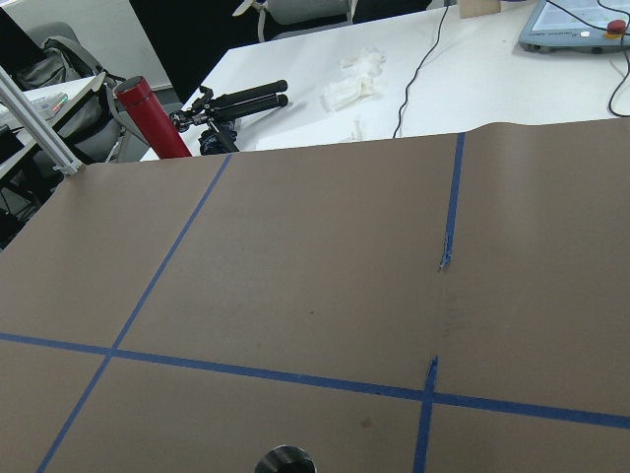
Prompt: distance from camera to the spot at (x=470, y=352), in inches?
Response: 17.3 inches.

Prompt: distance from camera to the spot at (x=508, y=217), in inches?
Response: 21.1 inches.

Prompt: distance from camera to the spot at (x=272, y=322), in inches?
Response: 21.2 inches.

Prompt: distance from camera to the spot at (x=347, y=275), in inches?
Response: 21.7 inches.

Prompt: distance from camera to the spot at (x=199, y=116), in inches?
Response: 40.2 inches.

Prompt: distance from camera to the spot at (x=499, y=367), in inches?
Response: 16.6 inches.

